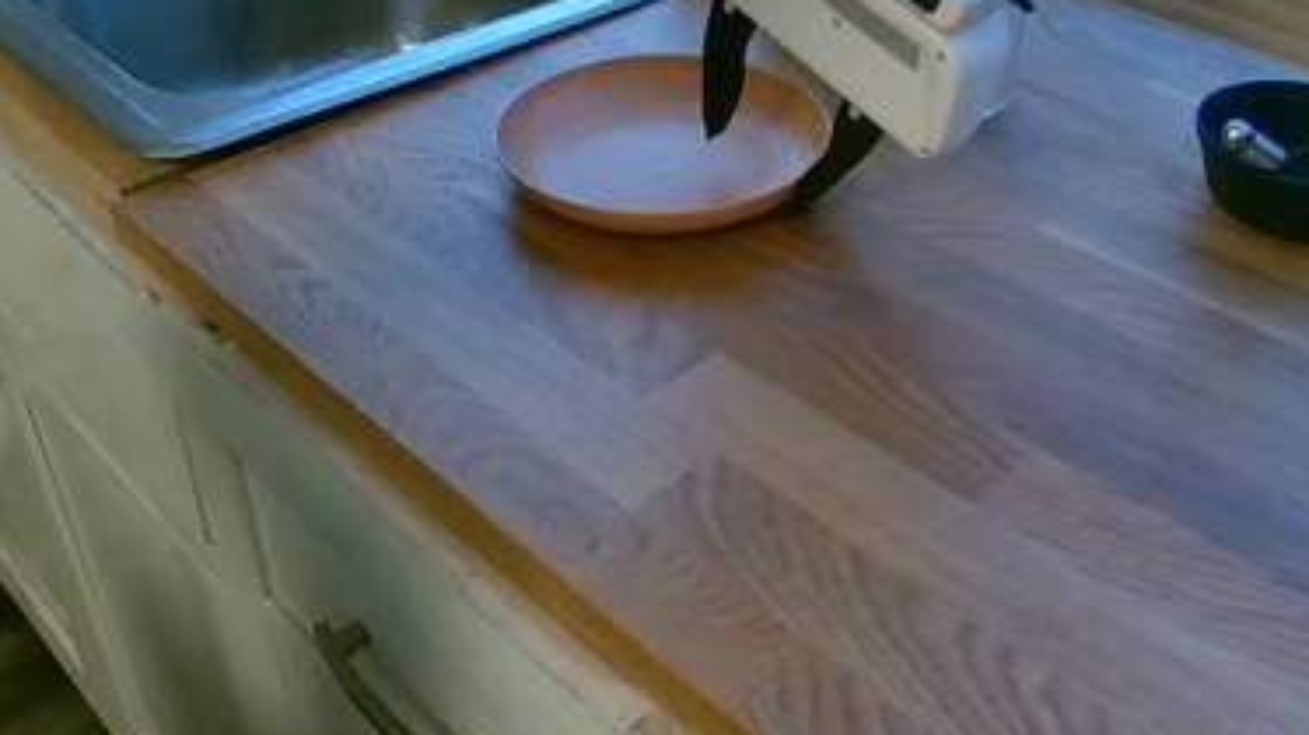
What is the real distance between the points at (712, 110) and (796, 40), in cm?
9.3
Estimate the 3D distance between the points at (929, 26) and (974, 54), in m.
0.024
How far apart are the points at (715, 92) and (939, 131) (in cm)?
15.9
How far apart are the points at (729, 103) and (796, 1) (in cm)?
10.8
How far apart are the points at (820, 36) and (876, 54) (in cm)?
3.4
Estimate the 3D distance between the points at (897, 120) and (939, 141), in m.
0.026
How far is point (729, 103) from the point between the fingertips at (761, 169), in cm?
4.1
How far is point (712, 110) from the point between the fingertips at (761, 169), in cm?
4.3
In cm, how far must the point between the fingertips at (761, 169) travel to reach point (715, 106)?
4.4
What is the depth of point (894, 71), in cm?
64.9
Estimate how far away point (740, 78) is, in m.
0.760
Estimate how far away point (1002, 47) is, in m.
0.630
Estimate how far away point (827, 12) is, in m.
0.665
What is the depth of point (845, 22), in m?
0.660
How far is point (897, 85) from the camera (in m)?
0.651
